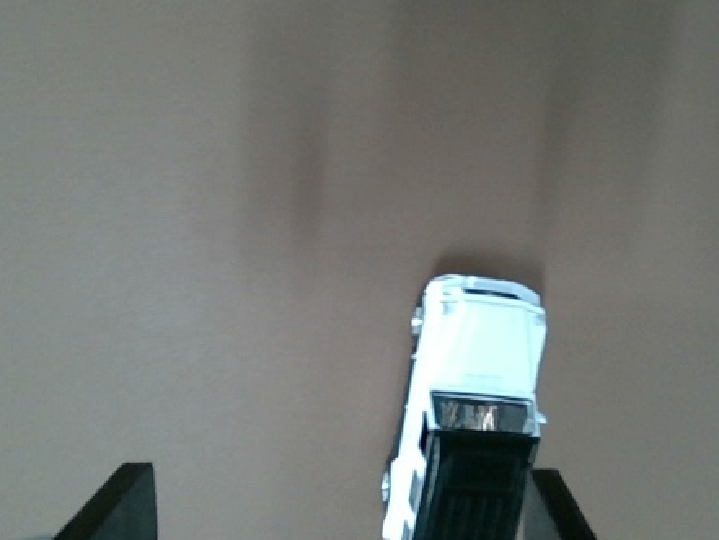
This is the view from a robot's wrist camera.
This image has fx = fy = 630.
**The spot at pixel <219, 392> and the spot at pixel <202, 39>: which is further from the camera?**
The spot at pixel <219, 392>

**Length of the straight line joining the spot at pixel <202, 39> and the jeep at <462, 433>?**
18.1 cm

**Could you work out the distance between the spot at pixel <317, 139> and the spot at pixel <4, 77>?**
12.2 cm

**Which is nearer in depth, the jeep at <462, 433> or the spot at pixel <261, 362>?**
The jeep at <462, 433>

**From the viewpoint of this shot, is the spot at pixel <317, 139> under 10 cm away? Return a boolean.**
False

